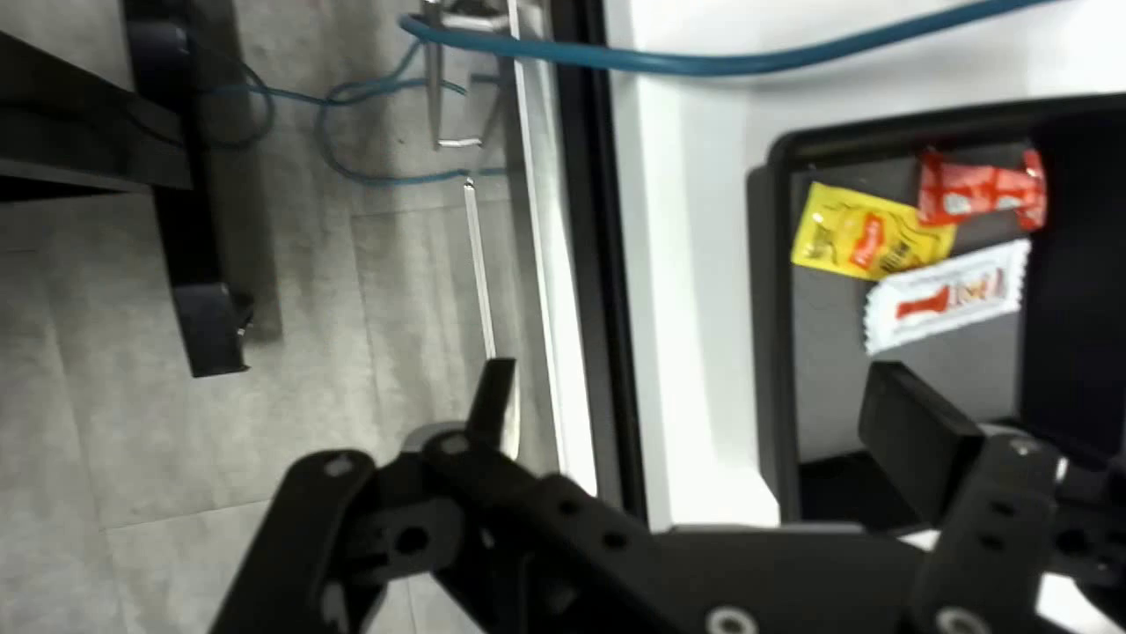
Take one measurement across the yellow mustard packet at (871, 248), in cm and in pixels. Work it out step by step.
Actual size: about 3.6 cm
Opposite edges: (864, 278), (884, 199)
Size in the image = sqrt((884 - 864)^2 + (278 - 199)^2) = 81 px
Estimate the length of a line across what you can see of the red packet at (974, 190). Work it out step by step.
Actual size: about 5.5 cm
Opposite edges: (920, 190), (1045, 190)
Size in the image = 1045 - 920 = 125 px
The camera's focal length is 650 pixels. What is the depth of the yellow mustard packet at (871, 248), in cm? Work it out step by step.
Distance = focal length * actual size / size in the image = 650 * 3.6 / 81 = 28.9 cm
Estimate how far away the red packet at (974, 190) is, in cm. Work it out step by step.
Distance = focal length * actual size / size in the image = 650 * 5.5 / 125 = 28.6 cm
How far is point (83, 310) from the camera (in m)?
1.035
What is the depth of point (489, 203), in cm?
111.8
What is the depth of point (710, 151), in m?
0.283
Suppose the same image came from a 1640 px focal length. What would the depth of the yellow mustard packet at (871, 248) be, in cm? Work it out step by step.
Distance = focal length * actual size / size in the image = 1640 * 3.6 / 81 = 72.9 cm
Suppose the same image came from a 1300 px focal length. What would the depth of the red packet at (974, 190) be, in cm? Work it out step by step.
Distance = focal length * actual size / size in the image = 1300 * 5.5 / 125 = 57.2 cm
